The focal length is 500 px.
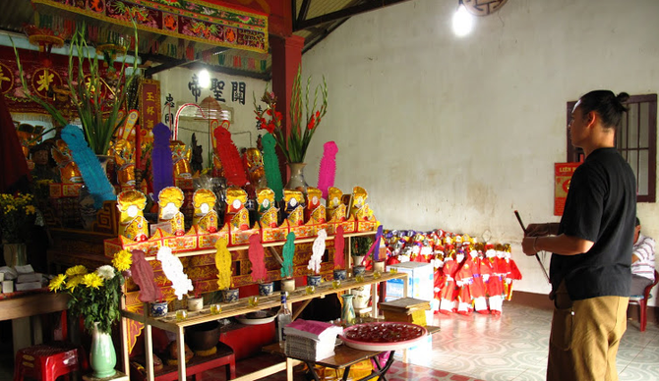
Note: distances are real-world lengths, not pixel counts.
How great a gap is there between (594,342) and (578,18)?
507cm

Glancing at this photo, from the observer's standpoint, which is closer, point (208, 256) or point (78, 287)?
point (78, 287)

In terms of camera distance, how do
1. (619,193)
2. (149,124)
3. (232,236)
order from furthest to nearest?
(149,124)
(232,236)
(619,193)

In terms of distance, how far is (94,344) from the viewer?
2.61 metres

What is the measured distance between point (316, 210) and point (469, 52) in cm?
426

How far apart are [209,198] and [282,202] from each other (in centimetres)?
78

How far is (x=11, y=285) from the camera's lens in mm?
2754

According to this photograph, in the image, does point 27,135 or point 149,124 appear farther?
point 149,124

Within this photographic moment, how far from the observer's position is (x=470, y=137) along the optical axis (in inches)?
270

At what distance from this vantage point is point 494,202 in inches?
260

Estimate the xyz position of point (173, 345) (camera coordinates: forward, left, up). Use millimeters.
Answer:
(3076, 958, -952)

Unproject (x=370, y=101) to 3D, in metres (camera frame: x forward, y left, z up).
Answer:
(8.18, -0.67, 1.46)

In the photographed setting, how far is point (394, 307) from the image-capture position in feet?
12.0

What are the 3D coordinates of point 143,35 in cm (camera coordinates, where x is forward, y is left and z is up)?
(464, 173, 144)

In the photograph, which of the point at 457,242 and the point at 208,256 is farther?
the point at 457,242

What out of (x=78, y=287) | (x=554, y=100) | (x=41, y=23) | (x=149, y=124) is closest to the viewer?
(x=78, y=287)

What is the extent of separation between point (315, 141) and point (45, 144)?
18.0 feet

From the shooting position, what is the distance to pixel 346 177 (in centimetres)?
859

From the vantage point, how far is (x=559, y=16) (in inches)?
237

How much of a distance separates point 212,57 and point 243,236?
10.4 ft

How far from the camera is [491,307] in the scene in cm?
568

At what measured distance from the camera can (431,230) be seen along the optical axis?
734 cm

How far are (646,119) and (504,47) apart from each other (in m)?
1.90
